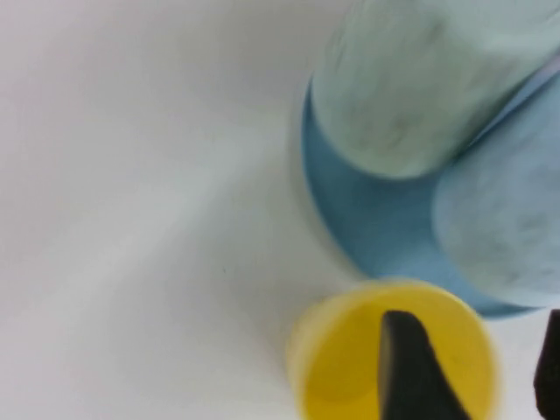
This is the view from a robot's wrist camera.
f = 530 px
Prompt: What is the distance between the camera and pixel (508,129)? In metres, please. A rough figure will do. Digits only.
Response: 0.19

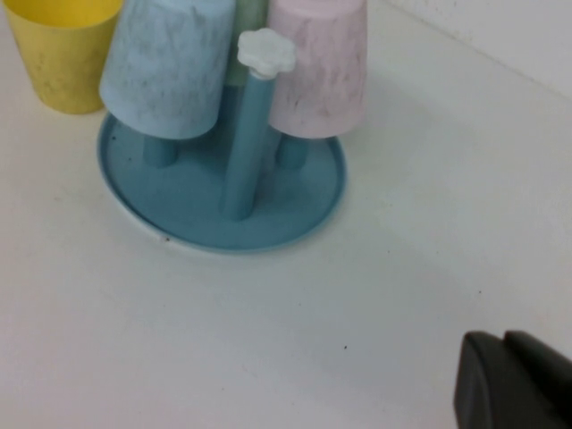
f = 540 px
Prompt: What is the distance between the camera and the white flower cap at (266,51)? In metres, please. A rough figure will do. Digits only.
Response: 0.28

